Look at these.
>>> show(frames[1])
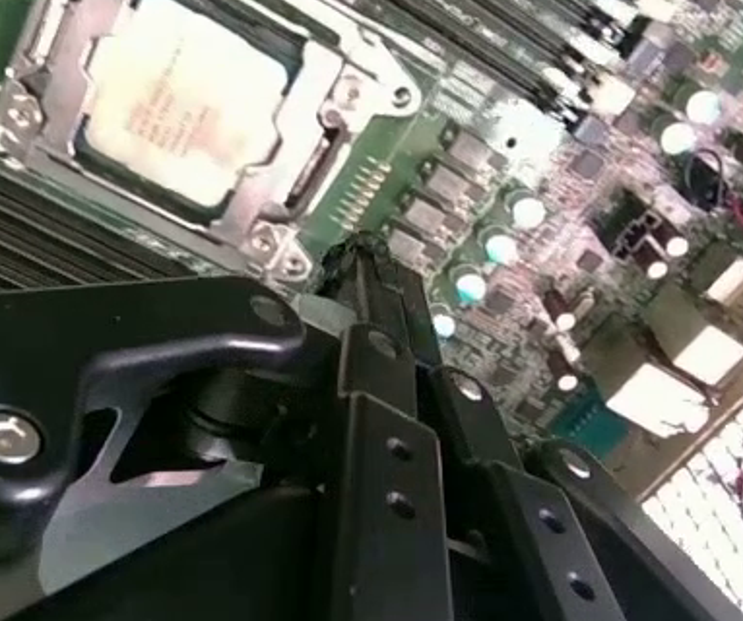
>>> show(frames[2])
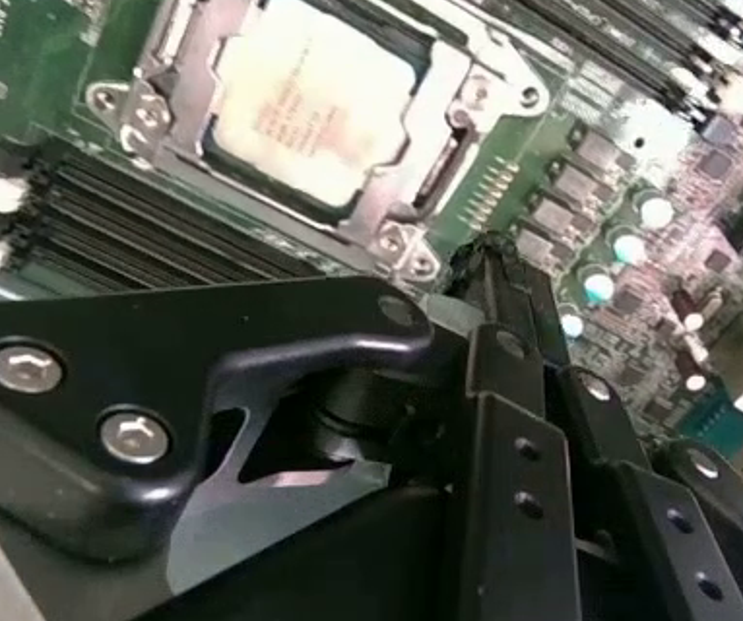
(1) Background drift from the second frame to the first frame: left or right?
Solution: Left
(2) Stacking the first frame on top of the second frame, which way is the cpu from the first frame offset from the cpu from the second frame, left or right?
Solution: Left
